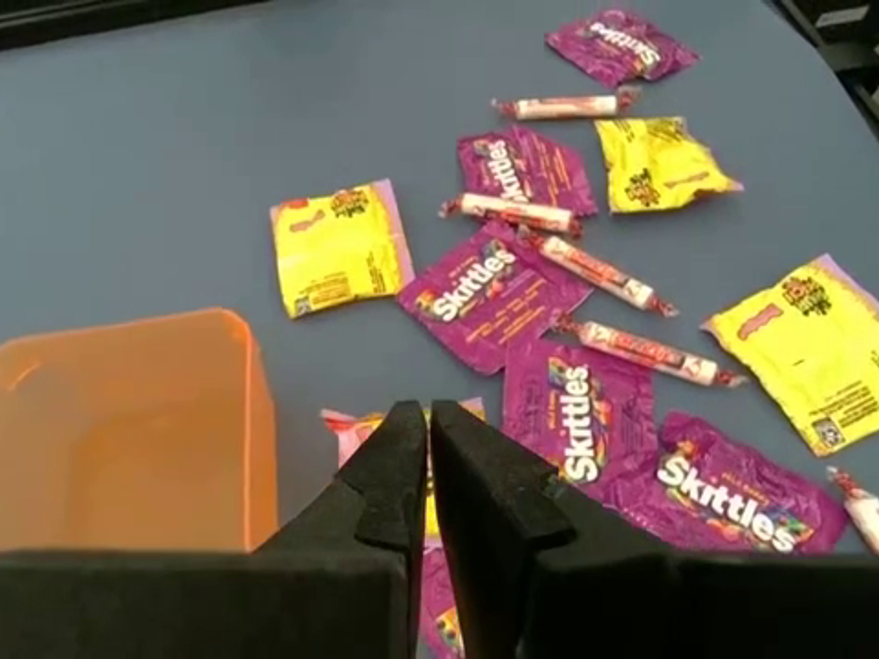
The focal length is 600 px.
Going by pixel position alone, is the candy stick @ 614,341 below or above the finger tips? above
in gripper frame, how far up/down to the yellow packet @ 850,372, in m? down 0.055 m
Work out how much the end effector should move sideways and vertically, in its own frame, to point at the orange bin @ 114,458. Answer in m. left 0.144 m; down 0.109 m
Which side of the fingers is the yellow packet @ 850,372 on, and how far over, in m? right 0.215 m
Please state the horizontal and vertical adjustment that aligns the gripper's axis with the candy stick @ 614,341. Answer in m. right 0.111 m; down 0.049 m
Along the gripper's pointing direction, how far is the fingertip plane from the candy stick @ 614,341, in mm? 184 mm
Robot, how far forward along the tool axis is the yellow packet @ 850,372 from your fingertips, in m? 0.158 m
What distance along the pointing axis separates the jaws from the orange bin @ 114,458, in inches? 6.6 in
